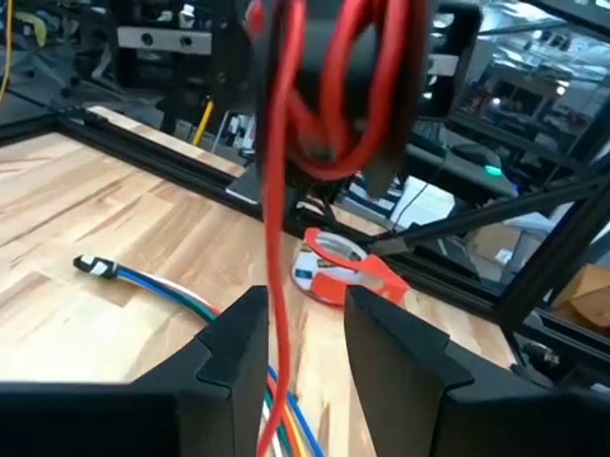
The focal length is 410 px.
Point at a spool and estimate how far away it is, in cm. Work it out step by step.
Position in the image: (333, 266)
Endpoints: (297, 255), (402, 297)
Size in the image = sqrt((402 - 297)^2 + (297 - 255)^2) = 113 px
Actual size: about 12.9 cm
Distance = focal length * actual size / size in the image = 410 * 12.9 / 113 = 46.8 cm
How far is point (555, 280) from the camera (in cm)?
55.0
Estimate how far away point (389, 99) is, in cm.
9.3
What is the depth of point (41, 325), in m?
0.324
